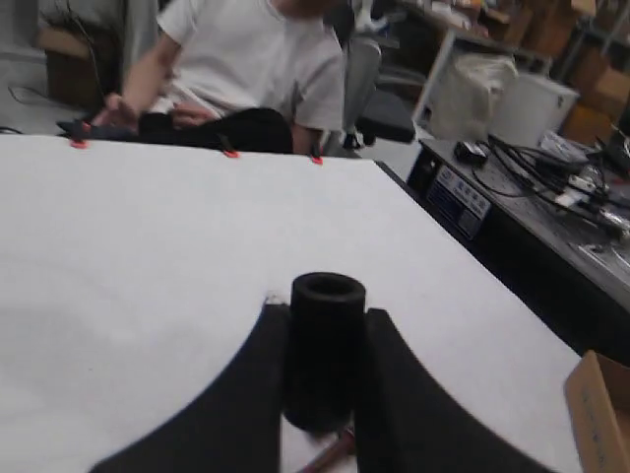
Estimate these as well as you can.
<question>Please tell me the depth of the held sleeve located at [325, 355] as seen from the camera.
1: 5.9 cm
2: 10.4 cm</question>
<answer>2</answer>
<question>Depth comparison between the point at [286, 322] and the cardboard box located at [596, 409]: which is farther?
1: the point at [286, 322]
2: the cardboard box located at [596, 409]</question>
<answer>2</answer>
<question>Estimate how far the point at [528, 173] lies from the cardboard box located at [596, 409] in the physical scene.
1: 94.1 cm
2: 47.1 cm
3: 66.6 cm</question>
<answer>2</answer>
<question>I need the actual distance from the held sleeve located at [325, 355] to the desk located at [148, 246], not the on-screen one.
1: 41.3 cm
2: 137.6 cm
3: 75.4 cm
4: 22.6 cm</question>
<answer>1</answer>
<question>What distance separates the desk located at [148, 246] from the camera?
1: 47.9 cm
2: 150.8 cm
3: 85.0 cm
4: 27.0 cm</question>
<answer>1</answer>
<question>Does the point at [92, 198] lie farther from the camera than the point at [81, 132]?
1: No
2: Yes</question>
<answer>1</answer>
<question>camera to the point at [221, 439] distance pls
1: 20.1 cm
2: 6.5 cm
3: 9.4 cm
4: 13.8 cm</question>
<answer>2</answer>
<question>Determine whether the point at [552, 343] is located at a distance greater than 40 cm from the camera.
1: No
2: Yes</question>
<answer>2</answer>
